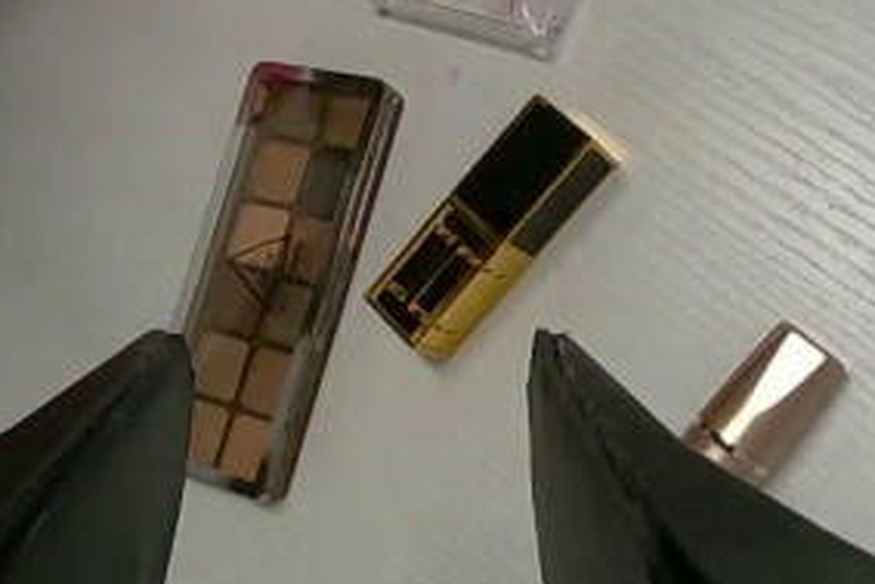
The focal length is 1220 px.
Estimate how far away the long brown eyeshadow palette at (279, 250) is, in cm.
37.1
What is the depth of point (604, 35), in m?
0.347
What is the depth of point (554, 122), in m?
0.323
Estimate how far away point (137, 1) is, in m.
0.433
